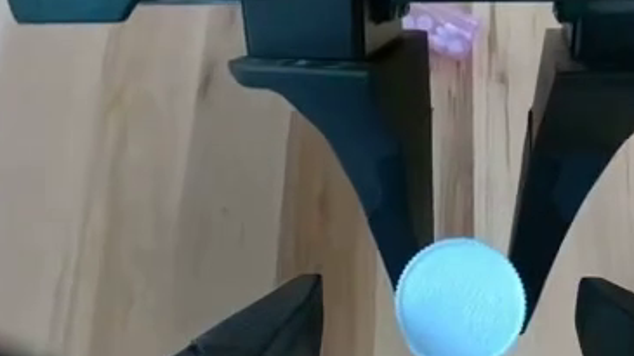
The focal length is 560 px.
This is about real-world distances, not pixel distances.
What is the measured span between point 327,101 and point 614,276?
0.202 m

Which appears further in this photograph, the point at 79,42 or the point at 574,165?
the point at 79,42

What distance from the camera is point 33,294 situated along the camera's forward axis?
0.816ft

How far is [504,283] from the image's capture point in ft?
0.334

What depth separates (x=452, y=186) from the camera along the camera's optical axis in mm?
261

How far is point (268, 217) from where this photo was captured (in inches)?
10.15

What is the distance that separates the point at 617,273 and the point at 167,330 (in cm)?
20.3

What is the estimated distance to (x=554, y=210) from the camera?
4.58 inches

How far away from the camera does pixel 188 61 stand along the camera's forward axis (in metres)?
0.283

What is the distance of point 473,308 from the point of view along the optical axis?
0.339ft

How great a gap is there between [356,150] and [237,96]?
17.3cm

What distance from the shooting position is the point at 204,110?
0.275 metres

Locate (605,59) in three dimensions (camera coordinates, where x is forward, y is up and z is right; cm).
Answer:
(10.1, 2.3, 5.5)

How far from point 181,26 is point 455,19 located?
13.4cm

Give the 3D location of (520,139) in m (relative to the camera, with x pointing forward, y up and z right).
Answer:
(0.268, 0.019, 0.100)

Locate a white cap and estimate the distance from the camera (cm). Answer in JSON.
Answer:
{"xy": [459, 306], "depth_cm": 10.4}

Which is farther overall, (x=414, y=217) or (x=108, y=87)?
(x=108, y=87)

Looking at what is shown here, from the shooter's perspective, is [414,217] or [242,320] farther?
[414,217]
